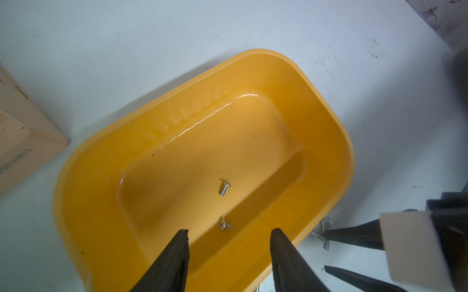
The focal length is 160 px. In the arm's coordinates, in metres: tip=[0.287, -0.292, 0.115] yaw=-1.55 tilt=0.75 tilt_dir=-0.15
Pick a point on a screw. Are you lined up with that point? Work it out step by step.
Screw: at (226, 185)
Spot straight below the gripper: (218, 214)
Offset right in the picture: about 0.010 m
Offset up in the picture: about 0.031 m
Picture right, in the arm's axes = (cos(yaw), sin(yaw)) = (cos(-1.55), sin(-1.55)) = (0.021, -1.000)
Picture up, in the arm's axes = (-sin(yaw), cos(yaw)) = (1.000, 0.021)
Move = offset right * picture right + offset up * picture up = 0.010 * (0.021, -1.000) + 0.031 * (1.000, 0.021) = (0.031, -0.009) m
Target = tip + move = (0.287, -0.292) + (0.031, -0.009) = (0.318, -0.301) m
Distance to move = sqrt(0.031^2 + (-0.009)^2) = 0.032 m
Lined up (within 0.02 m)? 0.032 >= 0.02, so no
